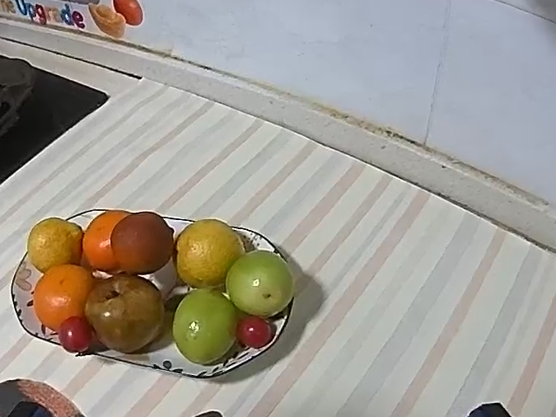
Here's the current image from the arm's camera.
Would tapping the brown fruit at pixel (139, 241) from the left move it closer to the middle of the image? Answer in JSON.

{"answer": "yes"}

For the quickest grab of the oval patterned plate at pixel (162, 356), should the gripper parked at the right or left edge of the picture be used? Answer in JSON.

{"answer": "left"}

